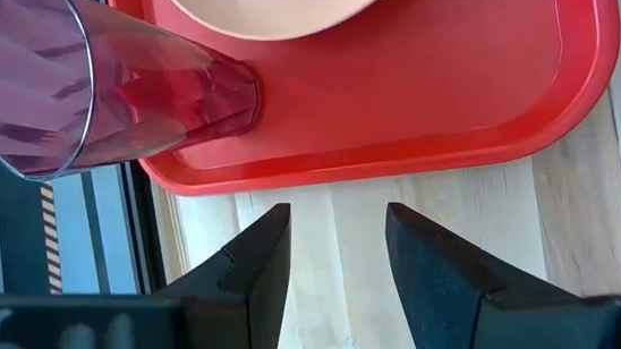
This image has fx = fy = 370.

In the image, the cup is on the left.
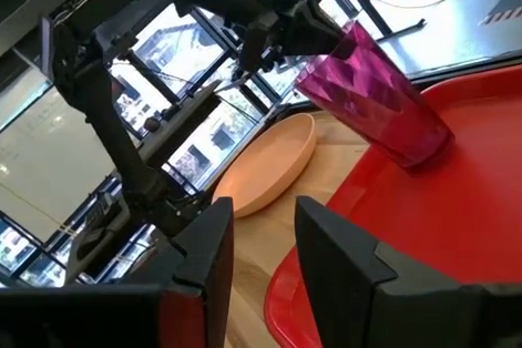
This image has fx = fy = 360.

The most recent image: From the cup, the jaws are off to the left as seen in the photo.
